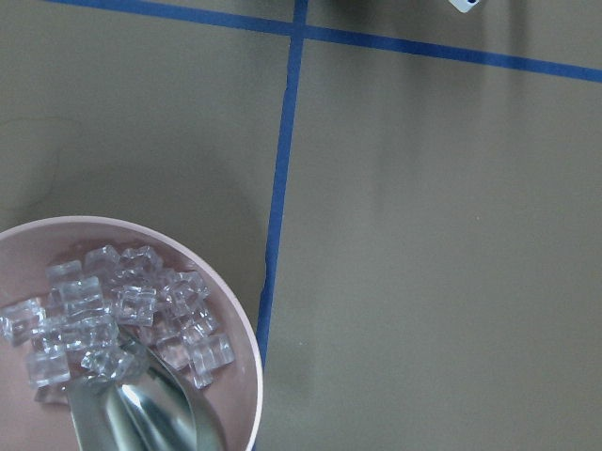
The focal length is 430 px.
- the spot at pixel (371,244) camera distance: 351 mm
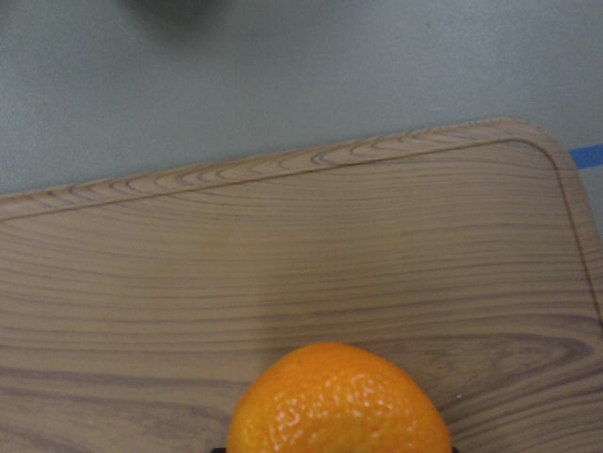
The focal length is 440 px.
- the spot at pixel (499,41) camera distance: 217 mm
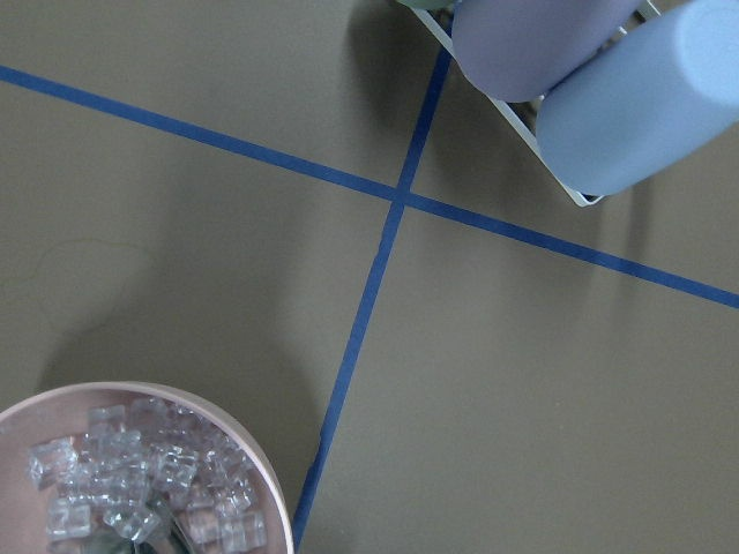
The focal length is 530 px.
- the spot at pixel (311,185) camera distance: 381 mm
